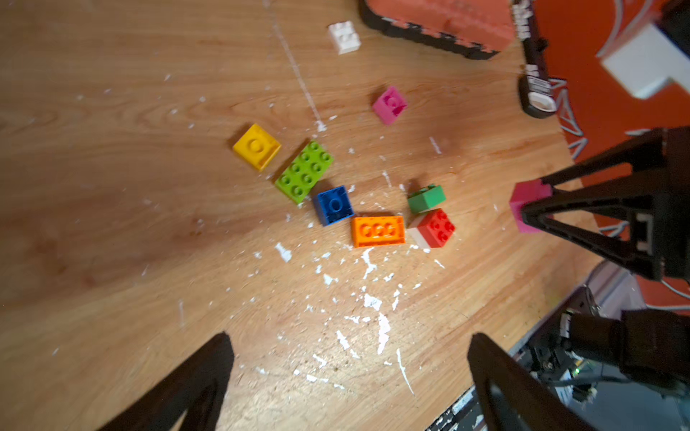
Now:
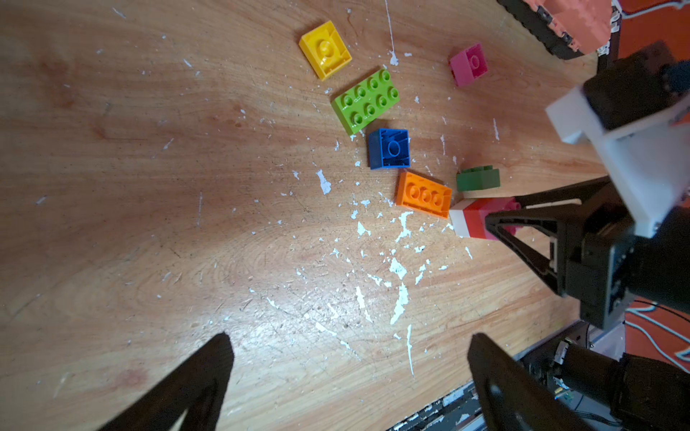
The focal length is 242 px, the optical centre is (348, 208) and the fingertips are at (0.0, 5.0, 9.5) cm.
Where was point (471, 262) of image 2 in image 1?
[444, 271]
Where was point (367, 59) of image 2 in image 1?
[297, 136]
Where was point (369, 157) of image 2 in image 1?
[319, 216]
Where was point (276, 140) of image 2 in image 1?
[233, 233]
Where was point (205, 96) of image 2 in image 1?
[166, 221]
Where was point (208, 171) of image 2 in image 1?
[182, 280]
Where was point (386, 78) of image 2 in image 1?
[315, 148]
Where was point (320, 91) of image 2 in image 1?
[262, 179]
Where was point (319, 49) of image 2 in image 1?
[251, 148]
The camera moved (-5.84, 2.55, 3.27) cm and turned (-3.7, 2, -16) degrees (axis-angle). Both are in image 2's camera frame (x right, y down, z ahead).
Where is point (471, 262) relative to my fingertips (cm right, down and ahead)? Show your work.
Same point in image 1: (444, 271)
Lens distortion: small
Corrected for the turn = (444, 271) rotated by (3.7, -2, 16) degrees = (415, 276)
Shift in x = 415 - 471 = -56 px
Pixels from centre = 415 - 348 = 67 px
Depth = (focal length * move right - pixels from centre * move ahead) / shift = (242 * (-5.84) - 67 * 3.27) / (-56) = (-1413.28 - 219.09) / (-56) = -1632.37 / (-56) = 29.1 cm
Right of the camera ~ 14.7 cm
Down from the camera ~ 6.1 cm
Offset = (right, down, depth) - fingertips = (14.7, 6.1, 29.1) - (0.0, 5.0, 9.5) = (14.7, 1.1, 19.6) cm
If I closed now, would that point be between the fingertips? no
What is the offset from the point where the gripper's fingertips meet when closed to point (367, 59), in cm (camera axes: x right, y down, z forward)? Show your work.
Same point in image 1: (297, 136)
Lens distortion: small
Corrected for the turn = (297, 136) rotated by (3.7, -2, 16) degrees = (312, 105)
Shift in x = 312 - 367 = -55 px
Pixels from centre = 312 - 348 = -36 px
Depth = (focal length * move right - pixels from centre * move ahead) / shift = (242 * (-5.84) - (-36) * 3.27) / (-55) = (-1413.28 - (-117.72)) / (-55) = -1295.56 / (-55) = 23.6 cm
Right of the camera ~ 1.8 cm
Down from the camera ~ -13.7 cm
Offset = (right, down, depth) - fingertips = (1.8, -13.7, 23.6) - (0.0, 5.0, 9.5) = (1.8, -18.7, 14.1) cm
If I closed now, would that point be between the fingertips? no
